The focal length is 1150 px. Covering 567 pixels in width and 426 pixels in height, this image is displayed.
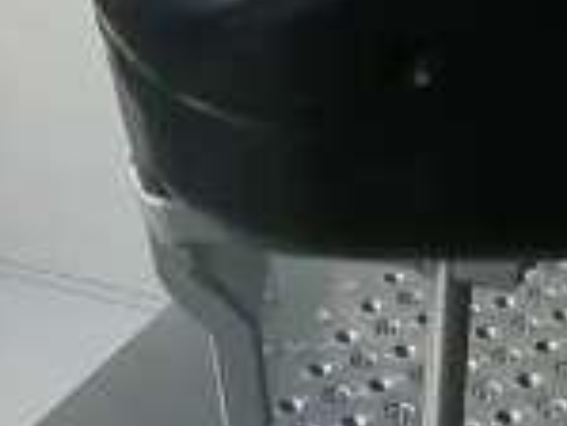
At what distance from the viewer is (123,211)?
1.606 meters

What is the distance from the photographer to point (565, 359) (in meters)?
0.351

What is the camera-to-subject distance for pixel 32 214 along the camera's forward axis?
1.685 m

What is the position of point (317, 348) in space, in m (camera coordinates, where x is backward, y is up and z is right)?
(-0.361, -0.042, 0.011)

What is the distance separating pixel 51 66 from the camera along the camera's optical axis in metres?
1.539

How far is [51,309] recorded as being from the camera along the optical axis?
1.674 meters

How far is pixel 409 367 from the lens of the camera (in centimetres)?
35.1

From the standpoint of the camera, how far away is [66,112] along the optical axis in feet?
5.140

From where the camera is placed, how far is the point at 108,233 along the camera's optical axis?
5.373 feet

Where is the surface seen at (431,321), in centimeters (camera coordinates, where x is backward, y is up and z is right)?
(-20.8, -2.0, 2.7)

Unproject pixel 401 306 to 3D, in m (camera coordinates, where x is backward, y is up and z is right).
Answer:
(-0.382, -0.031, 0.039)

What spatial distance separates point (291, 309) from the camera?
14.99 inches
